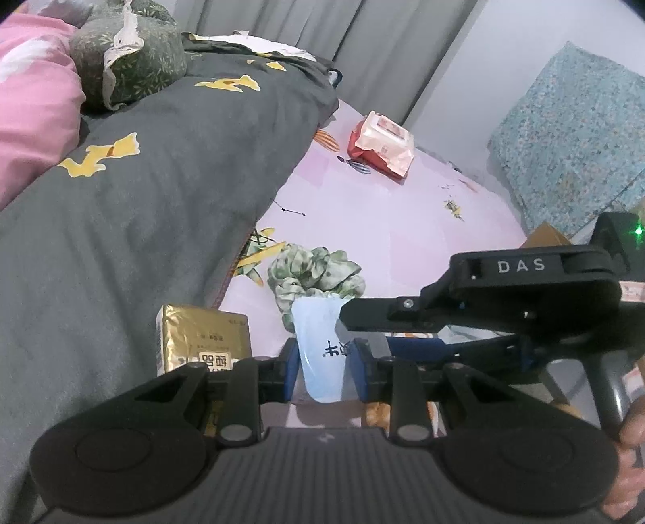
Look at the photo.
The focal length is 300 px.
I wonder if the point at <267, 26> is further away from the camera than the pink bed sheet at pixel <383, 210>.
a) No b) Yes
b
How far into the scene is the point at <106, 117>, counting from the camera?
a) 25.2 cm b) 11.5 cm c) 17.0 cm
a
Is it more than 71 cm from the camera to the point at <273, 206>?
a) No b) Yes
a
The pink bed sheet at pixel <383, 210> from the point at <106, 117>, distance?
a) 92.3 cm b) 60.0 cm c) 25.4 cm d) 39.1 cm
d
Is the point at <502, 45> in front of the point at <454, 209>, as seen from the camera?
a) No b) Yes
a
